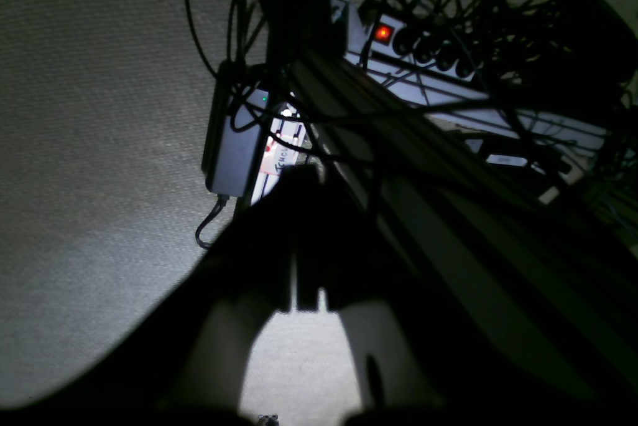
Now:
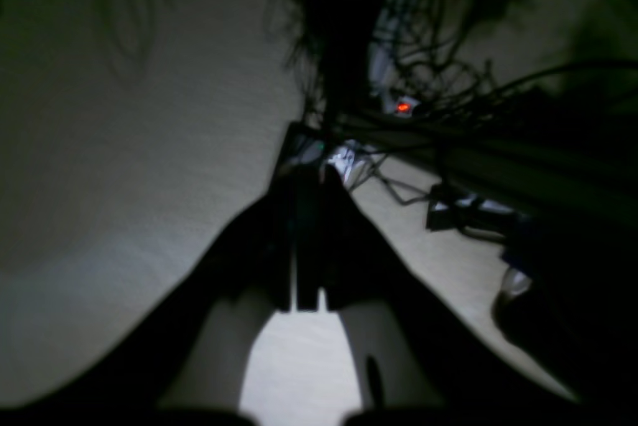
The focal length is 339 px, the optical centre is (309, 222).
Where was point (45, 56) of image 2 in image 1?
out of view
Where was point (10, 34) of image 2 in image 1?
out of view
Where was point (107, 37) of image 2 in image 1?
out of view
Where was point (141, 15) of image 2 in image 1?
out of view
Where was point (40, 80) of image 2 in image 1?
out of view
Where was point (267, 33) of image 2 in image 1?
out of view
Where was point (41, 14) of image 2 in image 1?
out of view
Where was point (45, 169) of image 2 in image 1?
out of view
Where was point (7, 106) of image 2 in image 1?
out of view
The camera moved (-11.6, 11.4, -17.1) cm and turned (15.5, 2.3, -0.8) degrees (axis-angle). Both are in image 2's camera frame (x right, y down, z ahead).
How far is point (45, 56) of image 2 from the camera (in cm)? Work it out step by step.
Match in image 1: out of view, so can't triangulate
Depth by eye ≈ 59.6 cm
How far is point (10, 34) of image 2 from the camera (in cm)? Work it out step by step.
Match in image 1: out of view, so can't triangulate
Depth by eye ≈ 57.5 cm
